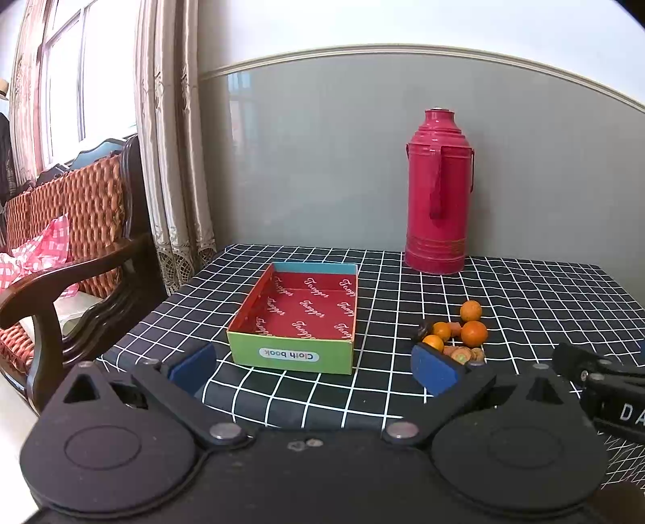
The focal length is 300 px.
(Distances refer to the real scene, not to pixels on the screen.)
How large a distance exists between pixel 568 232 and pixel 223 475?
0.944 metres

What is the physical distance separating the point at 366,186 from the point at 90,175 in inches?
37.47

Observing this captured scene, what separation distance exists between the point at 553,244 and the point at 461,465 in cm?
88.7

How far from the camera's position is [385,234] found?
779 mm

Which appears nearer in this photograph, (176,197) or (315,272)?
(315,272)

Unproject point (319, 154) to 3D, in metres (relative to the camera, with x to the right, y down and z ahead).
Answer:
(0.009, -0.311, 0.741)

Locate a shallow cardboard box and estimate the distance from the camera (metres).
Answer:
[297, 319], 0.498 metres

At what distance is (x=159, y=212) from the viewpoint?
2.466 feet

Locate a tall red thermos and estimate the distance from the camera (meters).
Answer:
(440,194), 0.532 meters

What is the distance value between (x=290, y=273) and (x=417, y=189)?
0.318m

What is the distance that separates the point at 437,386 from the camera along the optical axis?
0.107 m

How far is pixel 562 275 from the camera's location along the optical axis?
22.91 inches

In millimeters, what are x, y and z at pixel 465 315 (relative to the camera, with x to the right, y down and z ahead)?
(246, 69, 448)

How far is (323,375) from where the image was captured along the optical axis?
378mm

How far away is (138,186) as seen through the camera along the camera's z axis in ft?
2.588

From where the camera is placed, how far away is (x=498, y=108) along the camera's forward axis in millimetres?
565

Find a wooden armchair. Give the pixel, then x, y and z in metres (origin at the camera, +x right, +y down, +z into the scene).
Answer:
[81, 249], at (-0.867, -0.089, 0.854)

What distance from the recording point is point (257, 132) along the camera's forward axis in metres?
0.757

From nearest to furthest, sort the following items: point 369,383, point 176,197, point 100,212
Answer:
point 369,383 < point 176,197 < point 100,212

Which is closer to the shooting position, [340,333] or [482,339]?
[482,339]
